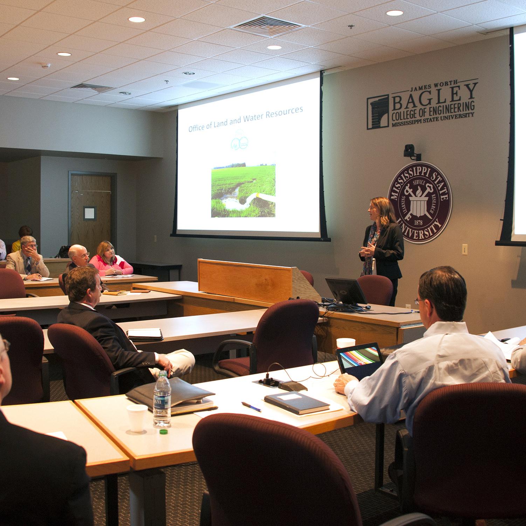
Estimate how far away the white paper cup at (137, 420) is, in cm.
200.0
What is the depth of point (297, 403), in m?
2.303
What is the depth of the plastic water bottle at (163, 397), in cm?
209.8
